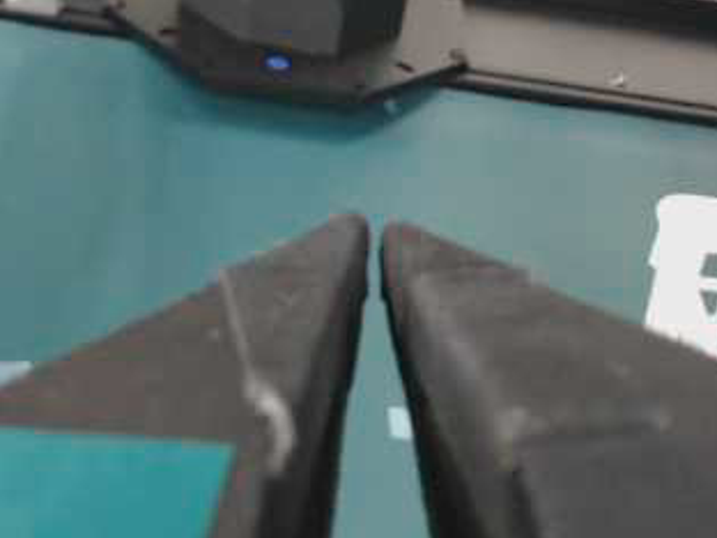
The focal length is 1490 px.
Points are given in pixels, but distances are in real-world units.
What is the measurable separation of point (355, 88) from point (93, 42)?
0.147m

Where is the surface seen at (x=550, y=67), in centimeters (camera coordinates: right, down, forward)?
(11.2, -11.7, 86.8)

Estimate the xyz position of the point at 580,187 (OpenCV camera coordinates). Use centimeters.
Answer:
(11.5, -4.2, 77.1)

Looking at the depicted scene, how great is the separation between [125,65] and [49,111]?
6.9 centimetres

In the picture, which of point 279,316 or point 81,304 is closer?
point 279,316

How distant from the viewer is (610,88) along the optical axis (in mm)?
857

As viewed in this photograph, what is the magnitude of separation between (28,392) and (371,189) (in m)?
0.637

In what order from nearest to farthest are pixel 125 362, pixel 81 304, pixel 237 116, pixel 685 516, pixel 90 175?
pixel 685 516 < pixel 125 362 < pixel 81 304 < pixel 90 175 < pixel 237 116

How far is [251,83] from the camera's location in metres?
0.771

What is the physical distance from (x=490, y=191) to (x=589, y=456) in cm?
66.6

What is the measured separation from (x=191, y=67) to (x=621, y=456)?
0.705 metres

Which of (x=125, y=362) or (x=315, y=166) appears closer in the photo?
(x=125, y=362)

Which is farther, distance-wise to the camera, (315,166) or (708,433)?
(315,166)

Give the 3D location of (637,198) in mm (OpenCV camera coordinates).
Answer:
(144, -36, 772)

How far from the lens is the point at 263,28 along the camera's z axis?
79.3 centimetres

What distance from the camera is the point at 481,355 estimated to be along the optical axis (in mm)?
105

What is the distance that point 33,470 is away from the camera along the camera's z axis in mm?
86

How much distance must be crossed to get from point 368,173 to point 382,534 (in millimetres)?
251

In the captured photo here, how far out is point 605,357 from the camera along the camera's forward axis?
10.5 cm

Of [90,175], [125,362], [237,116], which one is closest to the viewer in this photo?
[125,362]

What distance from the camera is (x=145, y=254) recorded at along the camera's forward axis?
655 mm

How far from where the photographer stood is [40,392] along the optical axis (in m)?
0.097

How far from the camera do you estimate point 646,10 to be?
0.955m
